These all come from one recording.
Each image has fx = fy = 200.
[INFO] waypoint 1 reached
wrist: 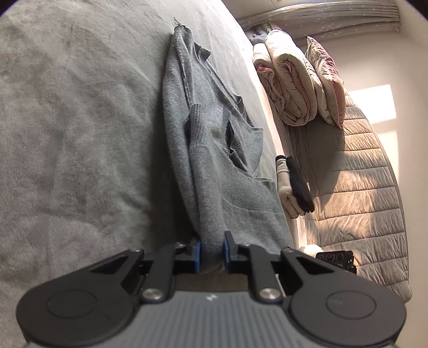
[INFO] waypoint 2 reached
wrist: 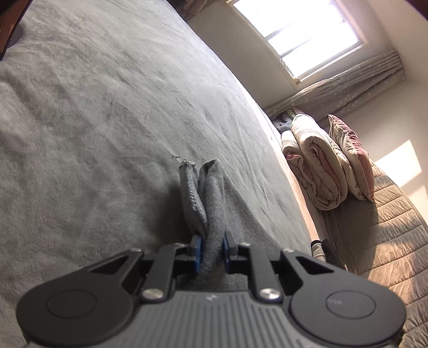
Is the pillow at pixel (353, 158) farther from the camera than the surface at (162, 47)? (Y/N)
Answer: Y.
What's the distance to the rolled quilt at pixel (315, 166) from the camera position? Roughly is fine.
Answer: 100 cm.
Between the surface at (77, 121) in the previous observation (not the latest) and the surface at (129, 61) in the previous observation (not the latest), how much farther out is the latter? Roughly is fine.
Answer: 5 cm.
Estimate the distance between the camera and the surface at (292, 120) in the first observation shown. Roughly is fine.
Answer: 110 cm.
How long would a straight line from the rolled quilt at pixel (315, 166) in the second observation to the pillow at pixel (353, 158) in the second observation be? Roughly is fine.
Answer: 25 cm.
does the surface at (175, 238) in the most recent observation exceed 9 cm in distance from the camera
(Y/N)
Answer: Y.
